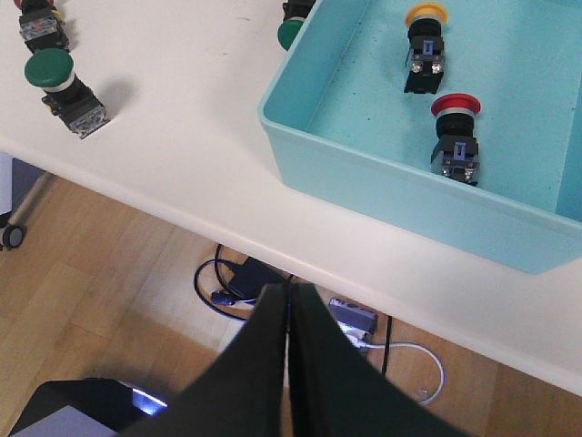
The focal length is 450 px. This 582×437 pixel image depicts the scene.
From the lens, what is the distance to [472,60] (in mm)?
438

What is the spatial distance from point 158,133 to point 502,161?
307mm

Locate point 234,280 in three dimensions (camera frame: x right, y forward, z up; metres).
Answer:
(-0.133, 1.101, -0.179)

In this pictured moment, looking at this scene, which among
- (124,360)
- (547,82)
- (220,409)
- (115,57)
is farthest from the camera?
(124,360)

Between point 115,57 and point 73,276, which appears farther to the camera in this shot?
point 73,276

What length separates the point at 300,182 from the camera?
367 mm

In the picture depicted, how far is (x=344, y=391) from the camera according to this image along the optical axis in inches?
2.69

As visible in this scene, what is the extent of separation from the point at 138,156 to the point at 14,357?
3.108ft

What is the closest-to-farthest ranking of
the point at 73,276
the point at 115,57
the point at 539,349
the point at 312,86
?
the point at 539,349, the point at 312,86, the point at 115,57, the point at 73,276

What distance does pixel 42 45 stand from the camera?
44.9cm

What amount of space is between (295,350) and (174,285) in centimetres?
110.2

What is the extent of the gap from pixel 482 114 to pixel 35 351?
1.124 m

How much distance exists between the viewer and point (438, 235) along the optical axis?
1.146ft

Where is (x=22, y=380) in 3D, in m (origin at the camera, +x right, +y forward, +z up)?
(-0.624, 1.060, -0.404)

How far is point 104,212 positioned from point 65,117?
3.004 feet

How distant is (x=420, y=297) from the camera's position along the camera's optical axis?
0.344 m

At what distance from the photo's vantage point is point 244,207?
0.382m

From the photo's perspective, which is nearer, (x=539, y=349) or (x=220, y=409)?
(x=220, y=409)

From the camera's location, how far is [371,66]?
436 millimetres

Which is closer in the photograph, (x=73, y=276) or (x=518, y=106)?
(x=518, y=106)

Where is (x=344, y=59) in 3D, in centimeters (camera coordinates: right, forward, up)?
(5.5, 44.2, 14.6)

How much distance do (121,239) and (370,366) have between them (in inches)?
48.09

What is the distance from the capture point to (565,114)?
1.330 feet
